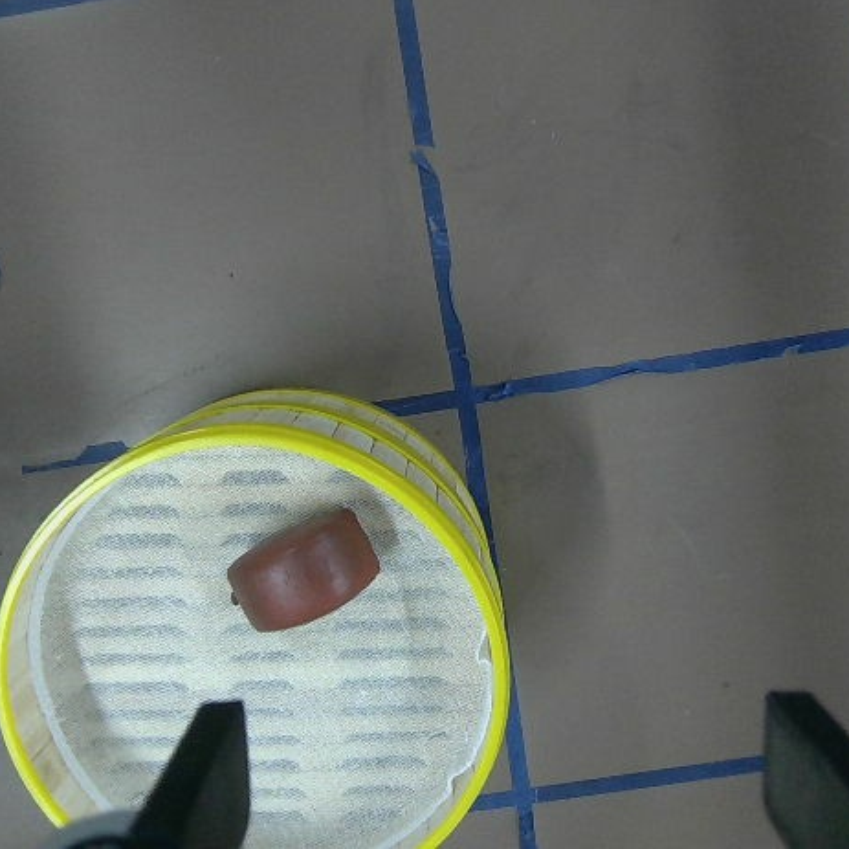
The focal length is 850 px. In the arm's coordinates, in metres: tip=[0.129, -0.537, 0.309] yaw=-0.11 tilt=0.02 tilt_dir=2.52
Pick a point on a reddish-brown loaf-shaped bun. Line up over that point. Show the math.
Reddish-brown loaf-shaped bun: at (305, 573)
Going straight down, the gripper lands at: (472, 468)
Error right in the picture ≈ -0.074 m
Error up in the picture ≈ -0.027 m
Picture right, in the arm's axes = (cos(yaw), sin(yaw)) = (cos(-0.11), sin(-0.11)) = (0.994, -0.110)
Picture up, in the arm's axes = (-sin(yaw), cos(yaw)) = (0.110, 0.994)
Move = error right · picture right + error up · picture up = -0.074 · (0.994, -0.110) + (-0.027) · (0.110, 0.994) = (-0.077, -0.019) m
Target = tip + move = (0.129, -0.537) + (-0.077, -0.019) = (0.052, -0.556) m
Length of the move = √((-0.077)² + (-0.019)²) = 0.079 m
Lined up before the move (within 0.02 m)? 0.079 ≥ 0.02, so no
